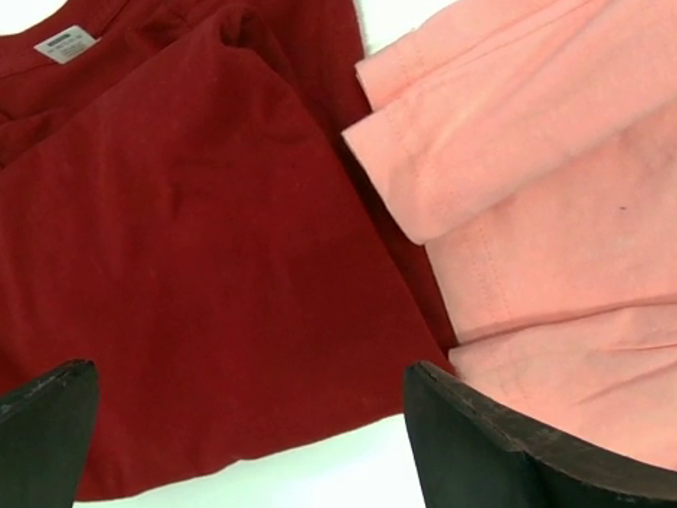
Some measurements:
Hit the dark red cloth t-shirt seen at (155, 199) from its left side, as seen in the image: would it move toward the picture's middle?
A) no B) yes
B
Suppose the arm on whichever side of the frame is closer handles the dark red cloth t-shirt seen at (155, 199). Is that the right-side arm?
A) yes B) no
B
